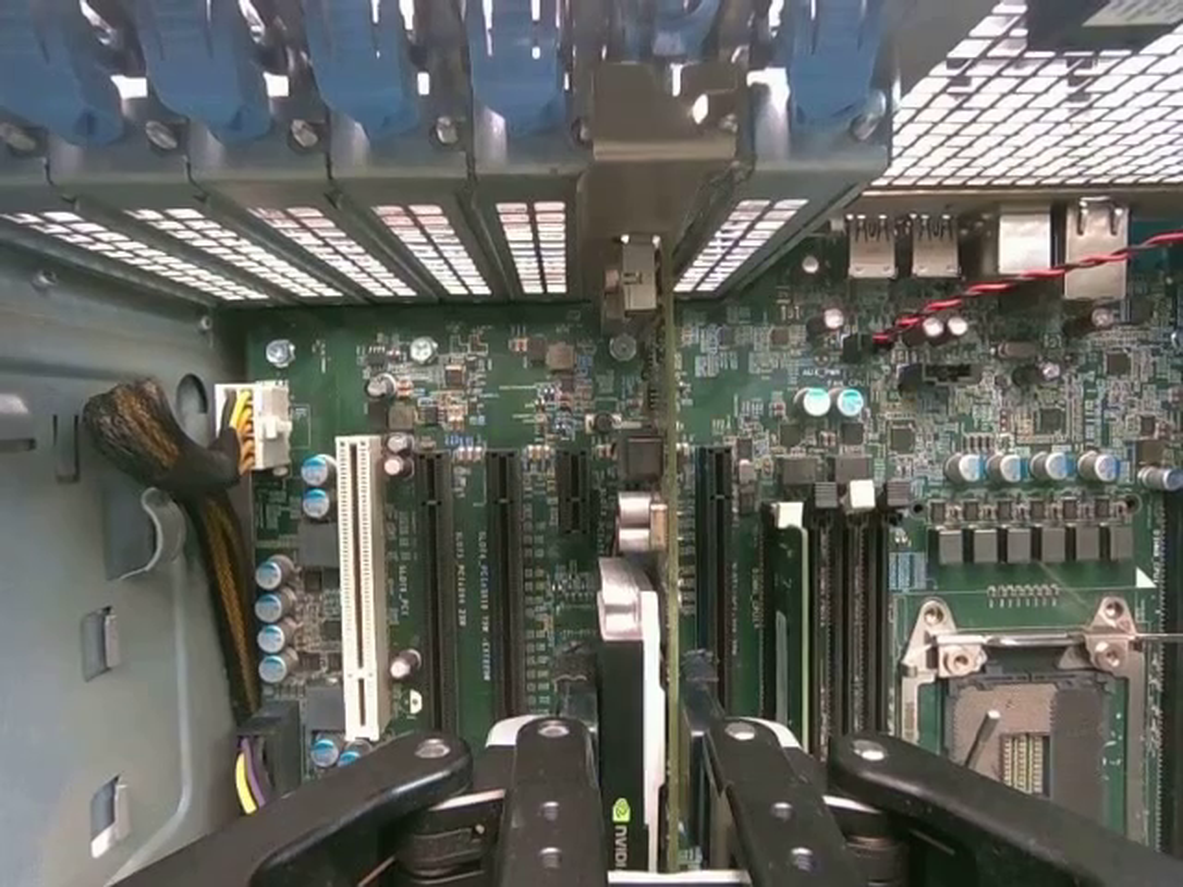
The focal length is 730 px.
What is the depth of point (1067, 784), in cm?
22.1
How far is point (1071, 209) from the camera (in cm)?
18.7
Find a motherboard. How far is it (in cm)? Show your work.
Location: (921, 525)
Endpoints: (254, 496), (1163, 549)
Apparent size = sqrt((1163 - 254)**2 + (549 - 496)**2) = 911 px
Actual size ~ 27.6 cm
Distance from the camera = focal length * actual size / apparent size = 730 * 27.6 / 911 = 22.1 cm
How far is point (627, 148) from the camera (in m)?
0.105
